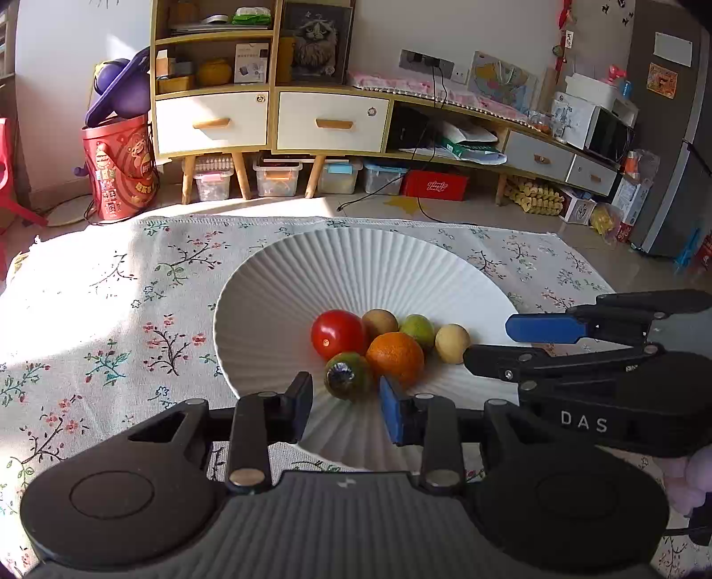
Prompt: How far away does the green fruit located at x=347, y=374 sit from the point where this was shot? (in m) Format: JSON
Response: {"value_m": 0.17}

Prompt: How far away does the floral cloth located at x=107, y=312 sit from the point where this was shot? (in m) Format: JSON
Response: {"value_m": 0.22}

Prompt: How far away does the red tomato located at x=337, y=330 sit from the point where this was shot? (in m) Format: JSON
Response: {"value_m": 0.20}

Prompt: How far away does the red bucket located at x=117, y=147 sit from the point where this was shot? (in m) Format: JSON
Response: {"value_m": 0.79}

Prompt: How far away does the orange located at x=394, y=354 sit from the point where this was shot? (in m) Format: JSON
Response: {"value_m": 0.19}

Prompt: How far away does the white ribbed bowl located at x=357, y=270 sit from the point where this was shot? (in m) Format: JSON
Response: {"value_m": 0.27}

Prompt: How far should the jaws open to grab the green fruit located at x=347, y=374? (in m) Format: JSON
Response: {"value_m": 0.03}

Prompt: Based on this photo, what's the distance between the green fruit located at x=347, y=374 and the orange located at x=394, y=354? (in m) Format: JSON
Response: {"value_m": 0.03}

